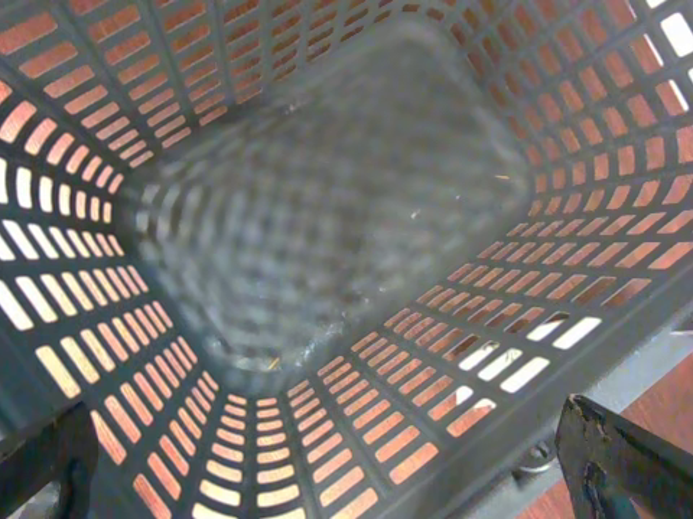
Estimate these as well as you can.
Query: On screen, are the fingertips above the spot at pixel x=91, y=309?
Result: no
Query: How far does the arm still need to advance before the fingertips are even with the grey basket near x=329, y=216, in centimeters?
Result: 34.3
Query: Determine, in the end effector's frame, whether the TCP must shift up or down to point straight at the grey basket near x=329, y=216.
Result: down
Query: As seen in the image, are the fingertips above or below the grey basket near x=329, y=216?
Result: below
